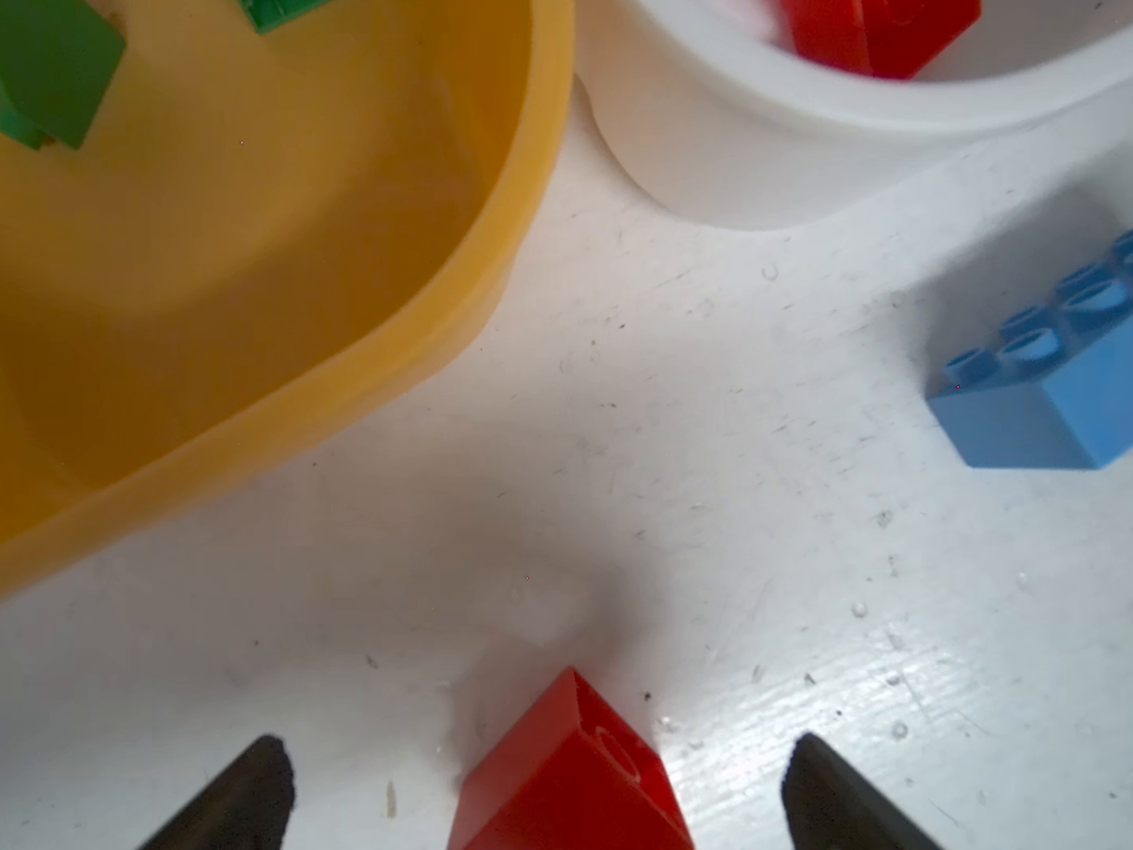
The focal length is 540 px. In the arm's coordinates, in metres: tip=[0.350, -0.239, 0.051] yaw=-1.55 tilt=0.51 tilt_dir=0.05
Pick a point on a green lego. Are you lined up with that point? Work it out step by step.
Green lego: at (20, 53)
Spot straight below the gripper: (531, 692)
Gap right in the image: about -0.108 m
Gap up in the image: about 0.131 m
Image right, in the arm's axes = (cos(yaw), sin(yaw)) = (cos(-1.55), sin(-1.55)) = (0.021, -1.000)
Image up, in the arm's axes = (-sin(yaw), cos(yaw)) = (1.000, 0.021)
Move = gap right * image right + gap up * image up = -0.108 * (0.021, -1.000) + 0.131 * (1.000, 0.021) = (0.129, 0.111) m
Goal = tip + move = (0.350, -0.239) + (0.129, 0.111) = (0.479, -0.128) m
Length of the move = sqrt(0.129^2 + 0.111^2) = 0.170 m
Lined up (within 0.02 m)? 0.170 >= 0.02, so no
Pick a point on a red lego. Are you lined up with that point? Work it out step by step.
Red lego: at (865, 26)
Spot straight below the gripper: (531, 692)
Gap right in the image: about 0.073 m
Gap up in the image: about 0.137 m
Image right, in the arm's axes = (cos(yaw), sin(yaw)) = (cos(-1.55), sin(-1.55)) = (0.021, -1.000)
Image up, in the arm's axes = (-sin(yaw), cos(yaw)) = (1.000, 0.021)
Move = gap right * image right + gap up * image up = 0.073 * (0.021, -1.000) + 0.137 * (1.000, 0.021) = (0.139, -0.070) m
Goal = tip + move = (0.350, -0.239) + (0.139, -0.070) = (0.489, -0.309) m
Length of the move = sqrt(0.139^2 + (-0.070)^2) = 0.156 m
Lined up (within 0.02 m)? 0.156 >= 0.02, so no
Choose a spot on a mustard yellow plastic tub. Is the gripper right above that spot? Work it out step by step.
Mustard yellow plastic tub: at (63, 337)
Spot straight below the gripper: (531, 692)
Gap right in the image: about -0.116 m
Gap up in the image: about 0.079 m
Image right, in the arm's axes = (cos(yaw), sin(yaw)) = (cos(-1.55), sin(-1.55)) = (0.021, -1.000)
Image up, in the arm's axes = (-sin(yaw), cos(yaw)) = (1.000, 0.021)
Move = gap right * image right + gap up * image up = -0.116 * (0.021, -1.000) + 0.079 * (1.000, 0.021) = (0.077, 0.118) m
Goal = tip + move = (0.350, -0.239) + (0.077, 0.118) = (0.427, -0.121) m
Length of the move = sqrt(0.077^2 + 0.118^2) = 0.141 m
Lined up (within 0.02 m)? 0.141 >= 0.02, so no
